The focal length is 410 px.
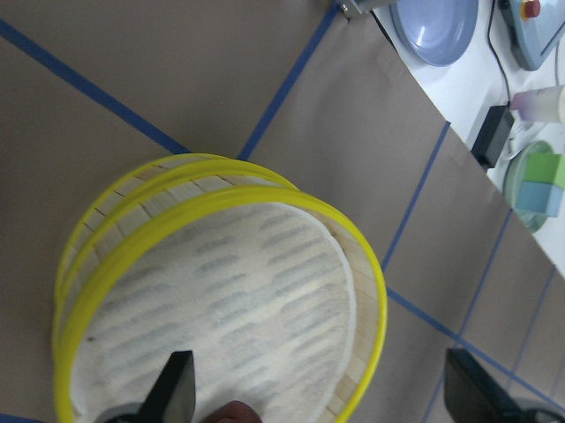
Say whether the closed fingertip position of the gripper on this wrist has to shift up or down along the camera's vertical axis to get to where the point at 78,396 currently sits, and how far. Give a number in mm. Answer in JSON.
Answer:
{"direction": "down", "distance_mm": 46}

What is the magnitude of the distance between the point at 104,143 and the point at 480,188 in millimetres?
528

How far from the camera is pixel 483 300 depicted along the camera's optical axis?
67.1cm

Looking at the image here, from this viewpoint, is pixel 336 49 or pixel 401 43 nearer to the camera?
pixel 336 49

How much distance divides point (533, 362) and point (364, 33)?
0.764m

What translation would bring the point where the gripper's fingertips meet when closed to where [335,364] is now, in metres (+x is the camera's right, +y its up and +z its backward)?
(0.030, -0.071, -0.182)

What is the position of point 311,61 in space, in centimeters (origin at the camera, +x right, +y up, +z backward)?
(2.4, 14.7, -40.1)

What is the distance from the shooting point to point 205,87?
34.3 cm

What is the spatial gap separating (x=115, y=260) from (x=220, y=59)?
21.0cm

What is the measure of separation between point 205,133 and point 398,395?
17.88 inches

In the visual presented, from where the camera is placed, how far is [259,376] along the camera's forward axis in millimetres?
312

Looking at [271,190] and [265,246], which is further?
[265,246]

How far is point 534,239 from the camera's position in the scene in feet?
2.454

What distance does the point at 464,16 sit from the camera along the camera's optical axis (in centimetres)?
59.9

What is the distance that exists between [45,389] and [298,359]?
0.636 ft

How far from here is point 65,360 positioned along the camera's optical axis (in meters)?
0.209

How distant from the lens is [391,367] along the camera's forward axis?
1.813 feet

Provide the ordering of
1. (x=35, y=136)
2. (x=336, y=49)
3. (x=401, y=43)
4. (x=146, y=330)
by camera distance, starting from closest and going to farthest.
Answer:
(x=146, y=330) < (x=35, y=136) < (x=336, y=49) < (x=401, y=43)

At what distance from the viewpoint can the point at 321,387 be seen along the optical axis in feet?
1.117

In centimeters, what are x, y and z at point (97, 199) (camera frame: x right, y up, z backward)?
(-13.9, 0.8, -30.1)

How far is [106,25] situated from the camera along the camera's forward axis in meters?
0.294

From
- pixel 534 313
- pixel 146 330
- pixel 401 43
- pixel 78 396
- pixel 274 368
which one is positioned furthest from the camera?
pixel 534 313

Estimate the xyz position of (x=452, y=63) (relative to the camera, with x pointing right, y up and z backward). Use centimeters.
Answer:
(25.8, 22.9, -63.3)

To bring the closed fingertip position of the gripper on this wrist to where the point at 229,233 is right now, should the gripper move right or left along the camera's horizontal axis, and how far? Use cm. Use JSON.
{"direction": "left", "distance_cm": 4.9}

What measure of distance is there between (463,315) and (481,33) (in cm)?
45.6

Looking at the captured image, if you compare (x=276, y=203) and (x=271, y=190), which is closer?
(x=271, y=190)

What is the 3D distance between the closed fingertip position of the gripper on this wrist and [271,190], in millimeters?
117
